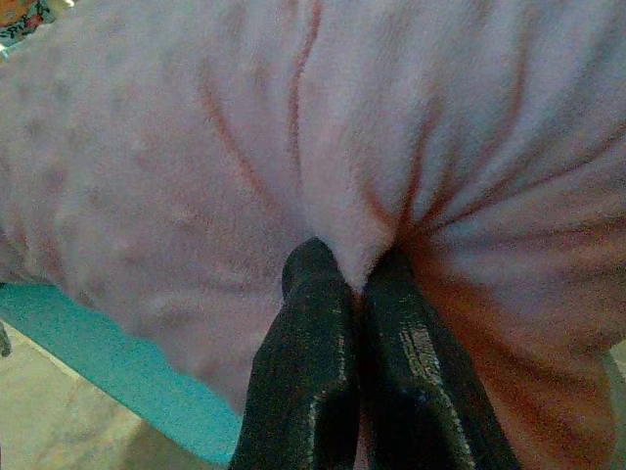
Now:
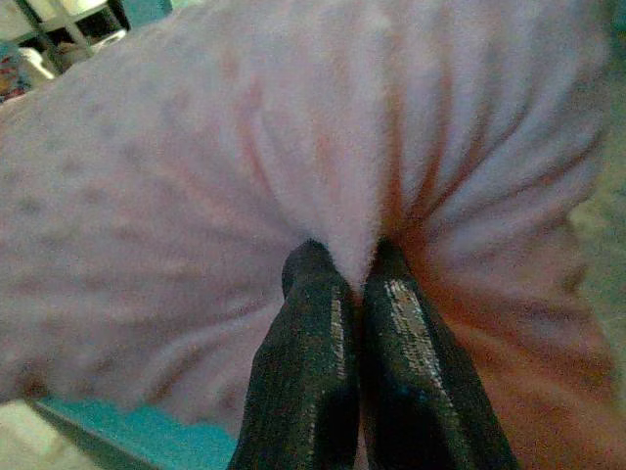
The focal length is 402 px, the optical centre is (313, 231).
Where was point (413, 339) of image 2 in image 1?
on the gripper
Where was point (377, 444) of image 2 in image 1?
on the gripper
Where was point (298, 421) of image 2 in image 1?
on the gripper
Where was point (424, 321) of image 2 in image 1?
on the gripper
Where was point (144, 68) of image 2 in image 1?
out of view
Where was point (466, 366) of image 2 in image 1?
on the gripper
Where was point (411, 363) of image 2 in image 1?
on the gripper
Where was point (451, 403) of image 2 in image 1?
on the gripper
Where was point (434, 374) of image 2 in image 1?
on the gripper
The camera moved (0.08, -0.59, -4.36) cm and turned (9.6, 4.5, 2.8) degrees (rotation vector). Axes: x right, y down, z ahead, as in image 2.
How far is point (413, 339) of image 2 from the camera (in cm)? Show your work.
Same point in image 1: it moves with the camera, so can't triangulate
Depth ≈ 6.4 cm
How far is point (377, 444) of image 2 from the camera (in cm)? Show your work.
Same point in image 1: it moves with the camera, so can't triangulate
Depth ≈ 6.6 cm
